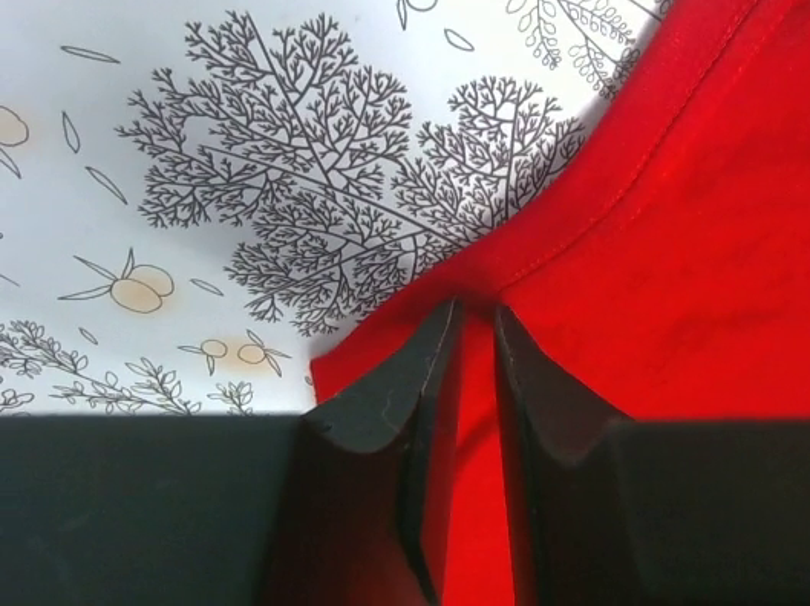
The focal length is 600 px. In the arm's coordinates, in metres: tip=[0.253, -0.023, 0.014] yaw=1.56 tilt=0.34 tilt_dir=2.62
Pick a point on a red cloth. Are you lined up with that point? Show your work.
Red cloth: pixel (757, 242)
Where the gripper would land: (472, 315)
Gap right in the picture ≈ 0.072 m
Gap up in the picture ≈ 0.015 m
Picture right, in the arm's axes = (cos(yaw), sin(yaw)) = (cos(1.56), sin(1.56)) = (0.011, 1.000)
Picture up, in the arm's axes = (-sin(yaw), cos(yaw)) = (-1.000, 0.011)
Move = gap right * picture right + gap up * picture up = 0.072 * (0.011, 1.000) + 0.015 * (-1.000, 0.011) = (-0.014, 0.072) m
Goal = tip + move = (0.253, -0.023) + (-0.014, 0.072) = (0.239, 0.049) m
Distance to move = sqrt((-0.014)^2 + 0.072^2) = 0.073 m
Lined up (within 0.02 m)? 0.073 >= 0.02, so no
